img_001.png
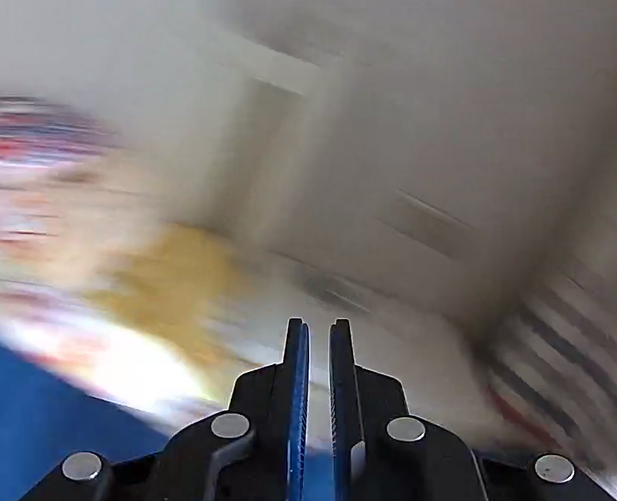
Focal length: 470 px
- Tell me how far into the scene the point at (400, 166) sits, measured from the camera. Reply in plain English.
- The distance between the lens and the point at (400, 166) is 104.3 cm.
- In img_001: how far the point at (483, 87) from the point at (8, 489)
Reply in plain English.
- As the crow flies, the point at (483, 87) to the point at (8, 489) is 107.8 cm.
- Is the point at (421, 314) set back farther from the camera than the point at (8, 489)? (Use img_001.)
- Yes.
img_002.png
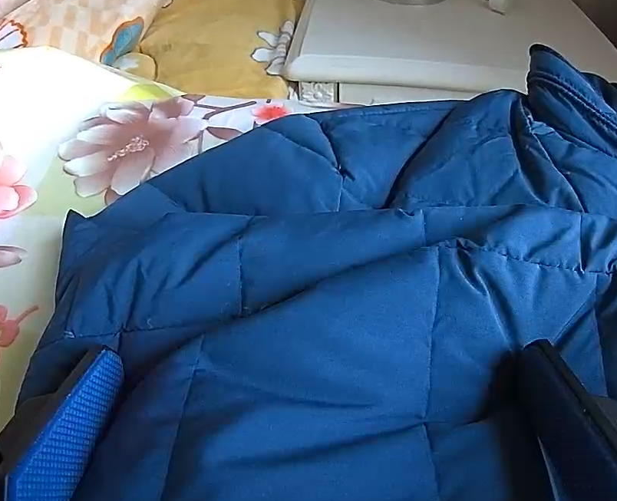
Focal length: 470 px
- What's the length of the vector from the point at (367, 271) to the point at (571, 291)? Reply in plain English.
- The distance separating the point at (367, 271) and the point at (571, 291) is roughly 6.2 cm.
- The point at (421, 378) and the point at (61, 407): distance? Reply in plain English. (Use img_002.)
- The 3D distance between the point at (421, 378) and the point at (61, 407) comes to 8.1 cm.
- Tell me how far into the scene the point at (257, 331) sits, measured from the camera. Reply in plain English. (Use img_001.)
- The point at (257, 331) lies at roughly 81.1 cm from the camera.
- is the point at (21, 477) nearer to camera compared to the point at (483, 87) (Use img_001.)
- Yes.
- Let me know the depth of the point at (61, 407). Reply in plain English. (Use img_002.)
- The point at (61, 407) is at a depth of 8.5 cm.
